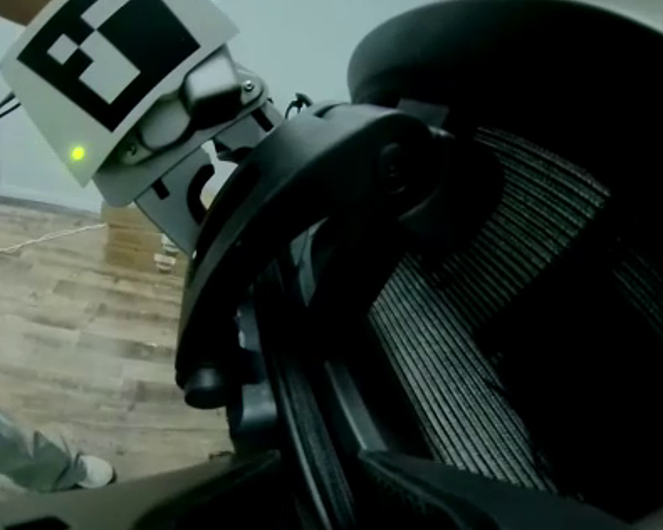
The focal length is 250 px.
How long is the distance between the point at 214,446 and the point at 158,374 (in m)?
0.388

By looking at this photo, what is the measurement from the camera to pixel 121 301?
1.025m

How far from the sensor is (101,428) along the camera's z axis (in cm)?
55.7

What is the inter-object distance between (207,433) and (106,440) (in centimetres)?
37.9

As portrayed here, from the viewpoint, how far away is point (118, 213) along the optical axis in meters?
1.058

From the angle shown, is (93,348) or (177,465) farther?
(93,348)

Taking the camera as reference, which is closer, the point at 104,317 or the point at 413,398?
the point at 413,398

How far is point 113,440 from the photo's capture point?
0.551 m

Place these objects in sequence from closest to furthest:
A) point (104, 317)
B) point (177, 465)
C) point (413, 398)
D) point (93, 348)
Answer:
point (413, 398), point (177, 465), point (93, 348), point (104, 317)

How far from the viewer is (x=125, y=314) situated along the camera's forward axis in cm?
98.2

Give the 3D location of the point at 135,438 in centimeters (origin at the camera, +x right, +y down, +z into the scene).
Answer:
(-70.0, 57.4, 60.1)

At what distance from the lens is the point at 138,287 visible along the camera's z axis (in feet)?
3.759

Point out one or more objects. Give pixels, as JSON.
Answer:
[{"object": "backrest", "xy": [512, 285]}]

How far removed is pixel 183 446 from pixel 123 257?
108.2 cm

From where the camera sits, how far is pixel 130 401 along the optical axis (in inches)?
27.40

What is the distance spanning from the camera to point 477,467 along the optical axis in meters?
0.383

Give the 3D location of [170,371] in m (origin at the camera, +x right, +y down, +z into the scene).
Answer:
(-0.699, 0.431, 0.896)

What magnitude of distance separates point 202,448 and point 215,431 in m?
0.091
